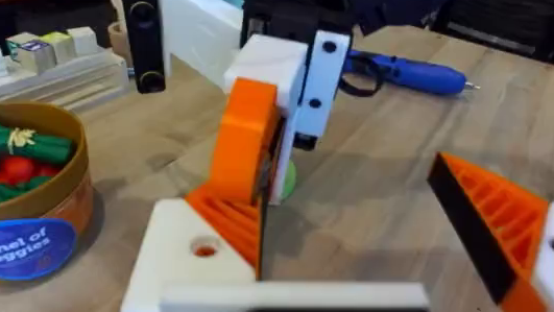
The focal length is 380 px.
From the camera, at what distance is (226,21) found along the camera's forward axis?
9.66 inches

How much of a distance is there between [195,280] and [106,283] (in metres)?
0.252

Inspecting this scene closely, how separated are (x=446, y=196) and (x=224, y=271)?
0.101m

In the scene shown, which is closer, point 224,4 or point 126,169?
point 224,4

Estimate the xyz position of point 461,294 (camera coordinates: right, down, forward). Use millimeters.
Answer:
(161, 121, 344)

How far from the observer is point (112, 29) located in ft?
1.823

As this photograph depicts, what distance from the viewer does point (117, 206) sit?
1.227ft

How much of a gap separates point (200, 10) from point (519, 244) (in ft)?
0.736

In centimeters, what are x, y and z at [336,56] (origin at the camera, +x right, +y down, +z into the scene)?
(3.2, -5.4, 21.0)

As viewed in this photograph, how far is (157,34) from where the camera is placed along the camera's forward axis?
1.000ft

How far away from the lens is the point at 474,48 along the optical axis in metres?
0.847

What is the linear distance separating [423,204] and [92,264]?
0.341 metres

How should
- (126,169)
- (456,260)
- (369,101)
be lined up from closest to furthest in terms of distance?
(456,260) → (126,169) → (369,101)

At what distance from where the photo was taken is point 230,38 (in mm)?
248

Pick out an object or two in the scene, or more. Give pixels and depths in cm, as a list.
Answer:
- holder [70, 79]: 48.5 cm

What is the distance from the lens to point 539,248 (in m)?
0.111

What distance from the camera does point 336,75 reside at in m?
0.217

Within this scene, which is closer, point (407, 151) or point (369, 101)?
point (407, 151)
